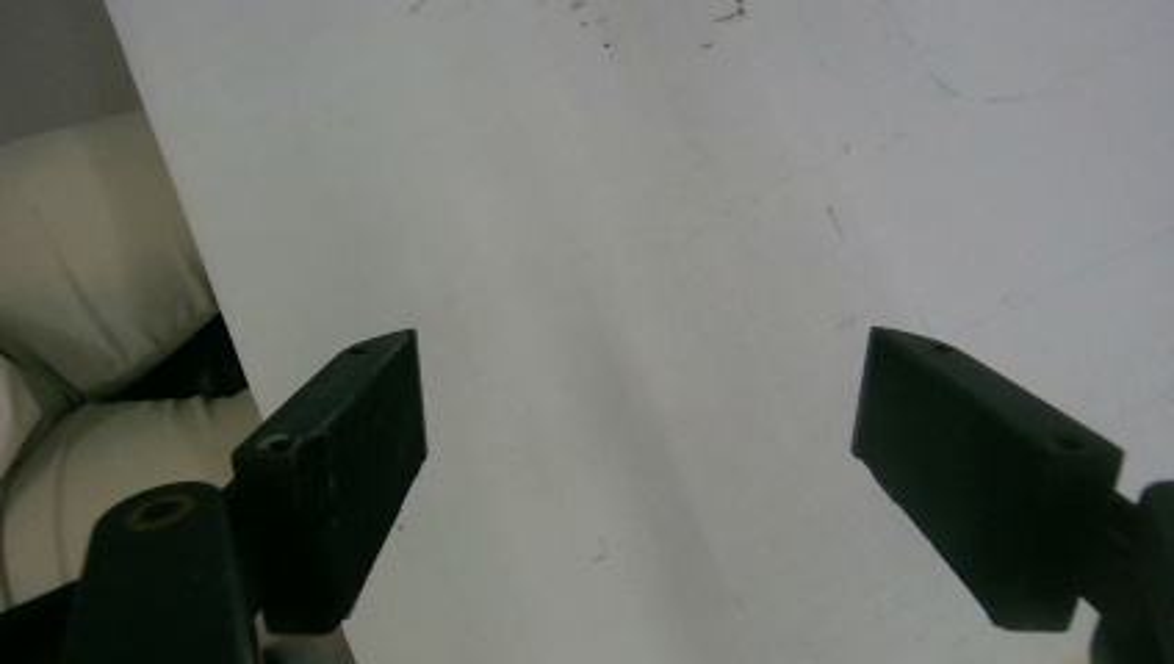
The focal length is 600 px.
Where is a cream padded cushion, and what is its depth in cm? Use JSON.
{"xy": [109, 300], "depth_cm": 39.8}
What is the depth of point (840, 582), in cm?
21.9
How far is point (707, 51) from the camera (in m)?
0.245
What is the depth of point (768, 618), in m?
0.218
